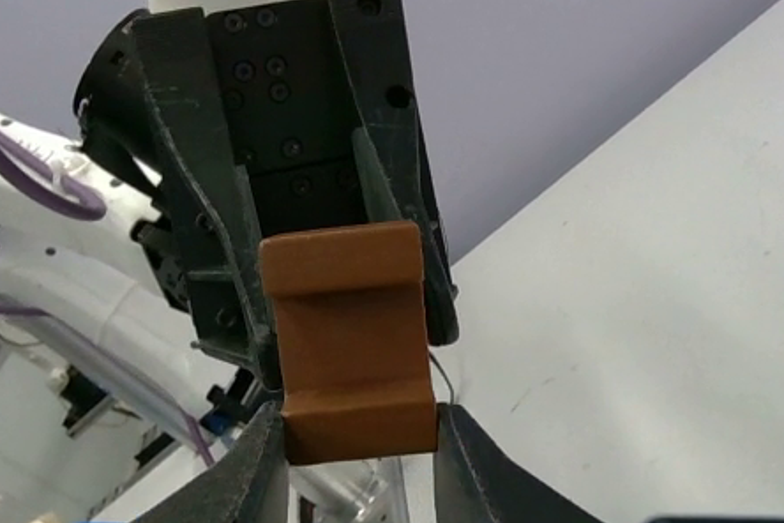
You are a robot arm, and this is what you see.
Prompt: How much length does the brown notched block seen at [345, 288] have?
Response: 0.044 m

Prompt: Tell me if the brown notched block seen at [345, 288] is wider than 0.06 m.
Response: No

